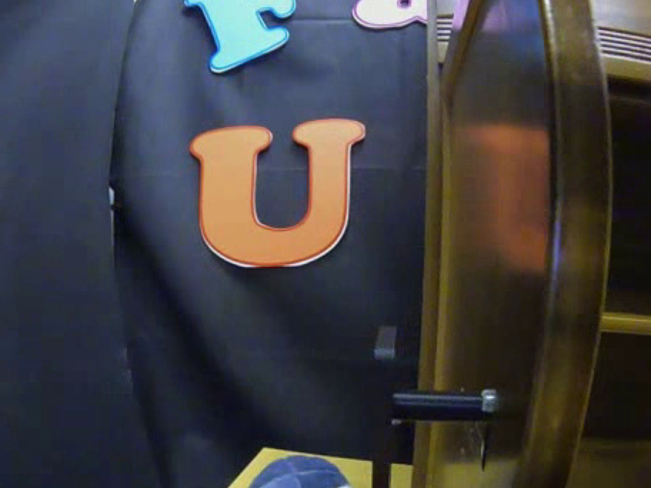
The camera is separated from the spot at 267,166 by 73.5cm.
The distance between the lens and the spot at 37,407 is 53.9cm.
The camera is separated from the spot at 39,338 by 55.9cm.
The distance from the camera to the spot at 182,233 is 72.5cm.
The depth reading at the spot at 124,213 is 72.7cm.
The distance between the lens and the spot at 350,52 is 73.0cm.
